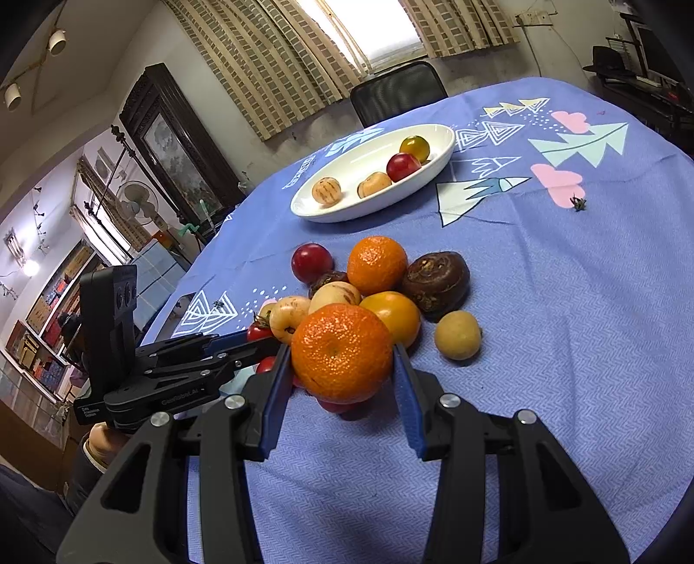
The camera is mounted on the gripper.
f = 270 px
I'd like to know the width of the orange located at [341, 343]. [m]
0.041 m
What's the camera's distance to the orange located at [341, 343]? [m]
0.102 m
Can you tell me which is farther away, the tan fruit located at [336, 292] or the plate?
the plate
